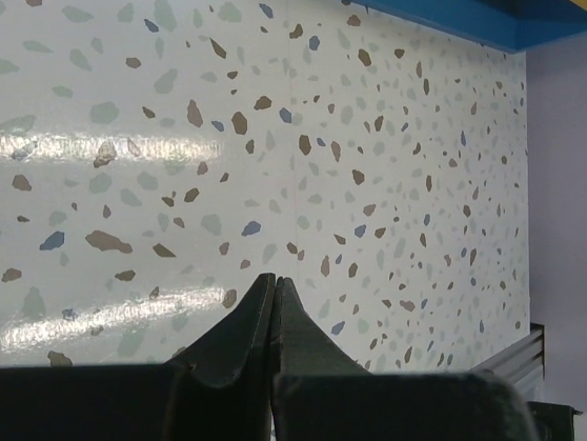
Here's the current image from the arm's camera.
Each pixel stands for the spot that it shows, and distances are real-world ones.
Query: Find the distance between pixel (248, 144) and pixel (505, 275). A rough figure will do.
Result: Approximately 50 centimeters
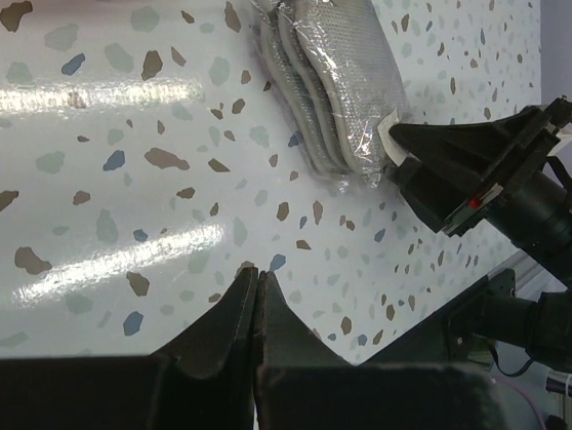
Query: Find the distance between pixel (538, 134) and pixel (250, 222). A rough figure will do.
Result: Approximately 24 centimeters
